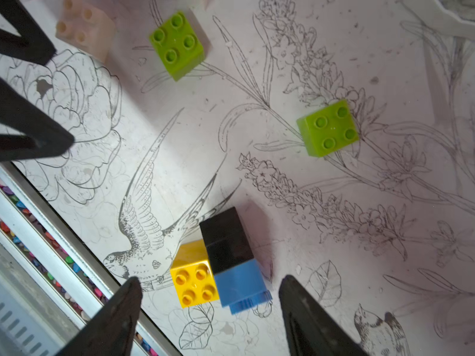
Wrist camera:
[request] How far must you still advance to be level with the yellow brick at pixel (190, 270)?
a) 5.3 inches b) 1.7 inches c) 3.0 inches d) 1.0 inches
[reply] b
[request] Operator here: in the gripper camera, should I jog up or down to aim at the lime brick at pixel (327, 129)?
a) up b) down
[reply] a
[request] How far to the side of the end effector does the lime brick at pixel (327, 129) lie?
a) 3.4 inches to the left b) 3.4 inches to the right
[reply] b
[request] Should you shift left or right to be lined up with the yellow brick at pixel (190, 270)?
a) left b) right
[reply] a
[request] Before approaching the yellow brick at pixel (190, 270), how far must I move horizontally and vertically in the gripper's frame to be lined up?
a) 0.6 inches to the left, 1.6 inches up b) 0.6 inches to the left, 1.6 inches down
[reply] b
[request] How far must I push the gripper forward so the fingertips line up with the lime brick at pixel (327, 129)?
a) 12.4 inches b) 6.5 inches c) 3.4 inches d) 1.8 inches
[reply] c
